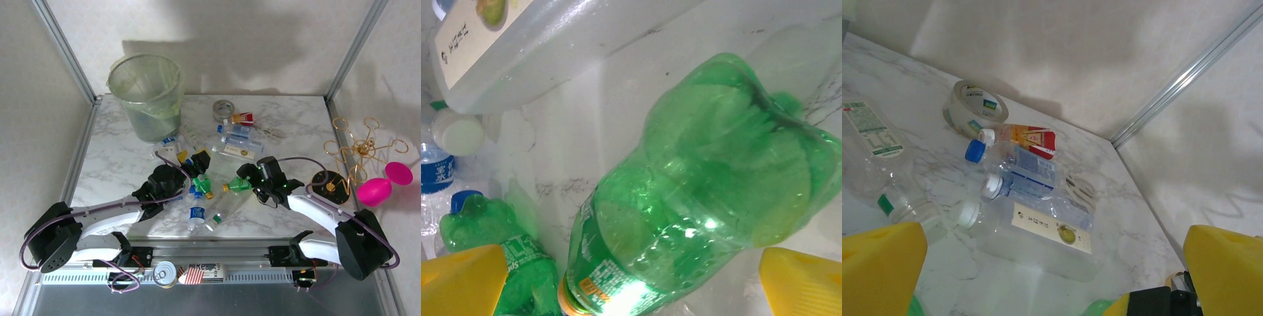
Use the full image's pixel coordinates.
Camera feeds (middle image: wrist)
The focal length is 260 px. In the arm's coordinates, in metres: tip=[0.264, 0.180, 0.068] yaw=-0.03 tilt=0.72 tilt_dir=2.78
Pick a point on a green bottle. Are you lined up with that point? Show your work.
Green bottle: at (704, 190)
Going straight down, the gripper lands at: (633, 260)
Error right in the image ≈ 0.023 m
Error up in the image ≈ 0.030 m
Image right, in the arm's axes = (cos(yaw), sin(yaw)) = (cos(-0.03), sin(-0.03)) = (1.000, -0.030)
Image up, in the arm's axes = (-sin(yaw), cos(yaw)) = (0.030, 1.000)
Move = error right * image right + error up * image up = 0.023 * (1.000, -0.030) + 0.030 * (0.030, 1.000) = (0.024, 0.029) m
Goal = tip + move = (0.264, 0.180) + (0.024, 0.029) = (0.288, 0.209) m
Distance to move = sqrt(0.024^2 + 0.029^2) = 0.038 m
Lined up (within 0.02 m)? 0.038 >= 0.02, so no
